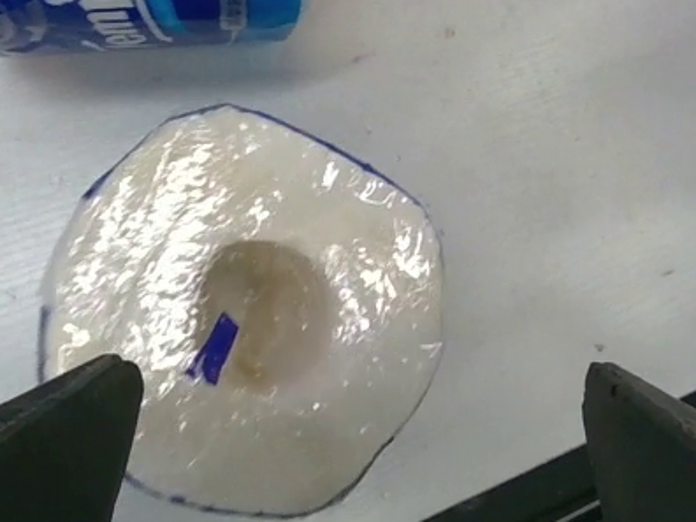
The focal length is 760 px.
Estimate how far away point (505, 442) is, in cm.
33.4
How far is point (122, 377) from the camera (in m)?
0.140
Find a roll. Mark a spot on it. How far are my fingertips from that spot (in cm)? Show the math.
Where the fingertips would meet: at (356, 377), depth ~ 14.9 cm
Roll: at (245, 273), depth ~ 20.2 cm
Forward = object depth - fingertip depth = 20.2 - 14.9 = 5.3 cm
Right of the fingertips ~ -3.1 cm
Down from the fingertips ~ -2.2 cm
Straight-line distance = sqrt(forward**2 + right**2 + down**2) = sqrt(5.3**2 + (-3.1)**2 + (-2.2)**2) = 6.5 cm
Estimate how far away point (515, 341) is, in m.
0.337
